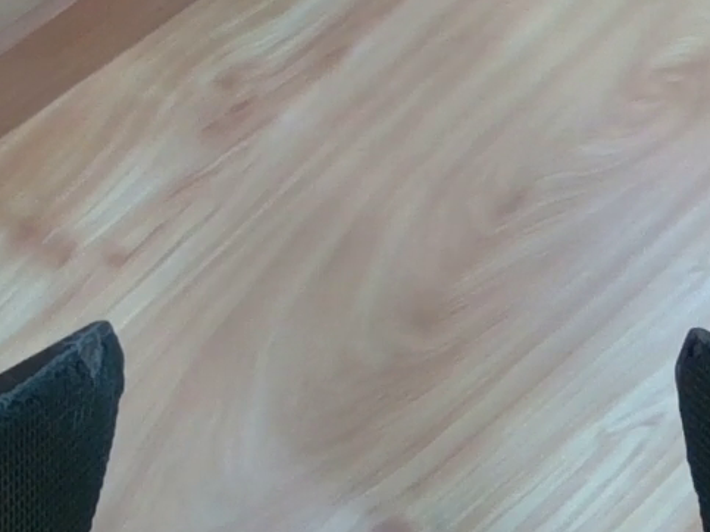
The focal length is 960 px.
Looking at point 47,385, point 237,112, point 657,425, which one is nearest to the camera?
point 47,385

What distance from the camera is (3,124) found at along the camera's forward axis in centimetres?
36.0

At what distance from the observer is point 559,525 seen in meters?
0.332

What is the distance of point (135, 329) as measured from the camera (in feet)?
1.159

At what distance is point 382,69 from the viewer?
359 millimetres

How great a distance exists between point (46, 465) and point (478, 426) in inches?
9.31

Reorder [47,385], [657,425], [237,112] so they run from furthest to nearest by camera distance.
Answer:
[237,112], [657,425], [47,385]

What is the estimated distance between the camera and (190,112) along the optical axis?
14.27 inches

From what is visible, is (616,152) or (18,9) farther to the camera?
(18,9)

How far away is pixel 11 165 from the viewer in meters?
0.366

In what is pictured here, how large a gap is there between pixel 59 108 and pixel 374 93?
120 mm

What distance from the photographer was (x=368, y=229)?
35.1 centimetres

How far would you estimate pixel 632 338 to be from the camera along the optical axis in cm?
33.9

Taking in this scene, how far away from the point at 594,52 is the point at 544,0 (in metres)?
0.028

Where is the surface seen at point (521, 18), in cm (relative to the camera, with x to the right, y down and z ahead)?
(6.4, -9.5, 35.7)

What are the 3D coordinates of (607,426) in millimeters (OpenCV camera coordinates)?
(90, 56, 336)

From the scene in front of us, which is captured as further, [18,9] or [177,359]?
[18,9]

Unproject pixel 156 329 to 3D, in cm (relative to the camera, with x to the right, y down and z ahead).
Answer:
(-7.2, 2.3, 35.3)

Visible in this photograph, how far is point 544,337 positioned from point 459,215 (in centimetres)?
5.4

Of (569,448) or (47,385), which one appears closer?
(47,385)

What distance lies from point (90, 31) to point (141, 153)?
0.048 meters

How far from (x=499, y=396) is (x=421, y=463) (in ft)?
0.119

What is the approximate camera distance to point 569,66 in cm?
35.3
